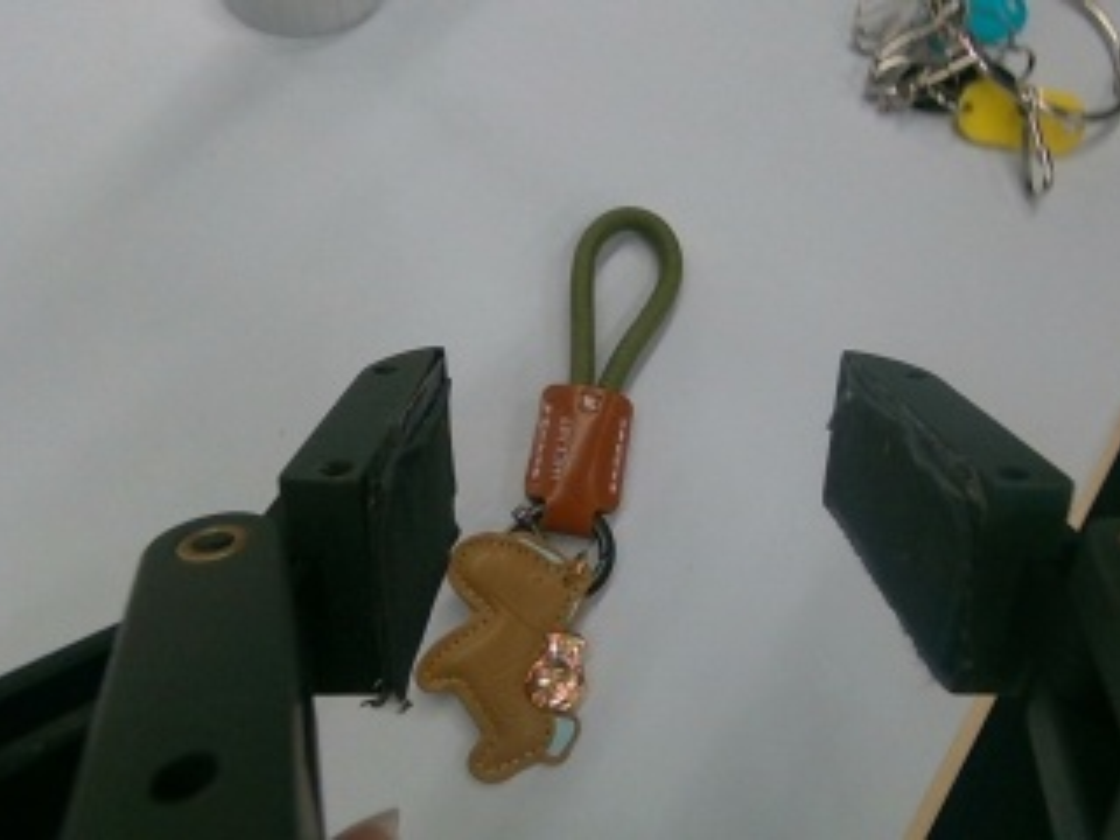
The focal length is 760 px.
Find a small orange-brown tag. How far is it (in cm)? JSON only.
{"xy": [582, 432], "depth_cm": 20.2}
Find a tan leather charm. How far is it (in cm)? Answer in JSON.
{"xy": [519, 586], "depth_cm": 18.4}
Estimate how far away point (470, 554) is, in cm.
18.4
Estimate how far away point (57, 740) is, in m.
0.07
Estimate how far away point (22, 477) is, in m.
0.20
